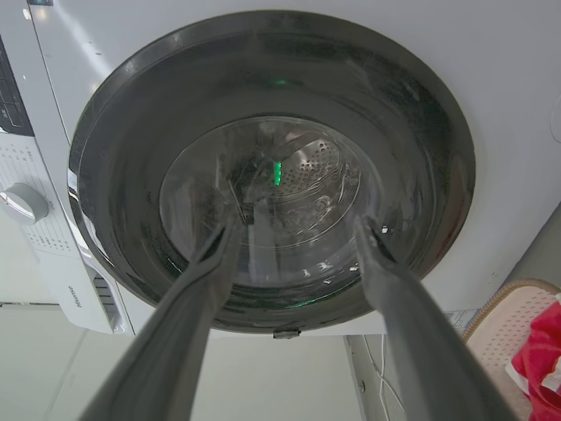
* **camera-nearest of pixel (357, 181) and pixel (75, 89):** pixel (75, 89)
* **measured depth of pixel (452, 194) (m):** 0.351
* **distance camera to pixel (423, 86) (m):** 0.278
